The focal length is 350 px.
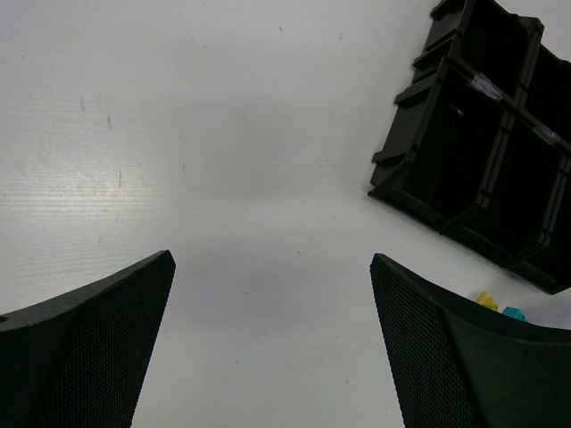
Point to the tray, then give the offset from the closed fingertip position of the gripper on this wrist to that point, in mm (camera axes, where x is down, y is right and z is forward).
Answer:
(482, 152), offset (-100, 260, 295)

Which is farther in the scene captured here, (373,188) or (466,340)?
(373,188)

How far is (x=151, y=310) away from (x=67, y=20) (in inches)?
13.86

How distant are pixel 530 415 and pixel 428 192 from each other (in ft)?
1.515

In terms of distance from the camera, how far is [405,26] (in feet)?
1.582

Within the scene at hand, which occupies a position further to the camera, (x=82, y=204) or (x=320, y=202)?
(x=320, y=202)

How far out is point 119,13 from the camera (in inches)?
14.04

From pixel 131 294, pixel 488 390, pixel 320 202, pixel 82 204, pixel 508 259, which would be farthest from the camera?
pixel 508 259

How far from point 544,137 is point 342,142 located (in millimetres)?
279

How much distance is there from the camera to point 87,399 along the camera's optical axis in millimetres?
88

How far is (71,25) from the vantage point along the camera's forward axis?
0.341 metres

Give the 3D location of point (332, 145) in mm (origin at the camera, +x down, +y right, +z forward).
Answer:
(-89, 60, 439)

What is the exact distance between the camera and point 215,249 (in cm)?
38.5

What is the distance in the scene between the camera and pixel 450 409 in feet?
0.260

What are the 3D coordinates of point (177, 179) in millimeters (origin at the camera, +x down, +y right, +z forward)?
(-39, -114, 373)

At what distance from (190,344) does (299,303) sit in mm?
131

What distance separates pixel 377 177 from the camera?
0.440 m

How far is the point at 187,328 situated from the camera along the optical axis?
37.3cm
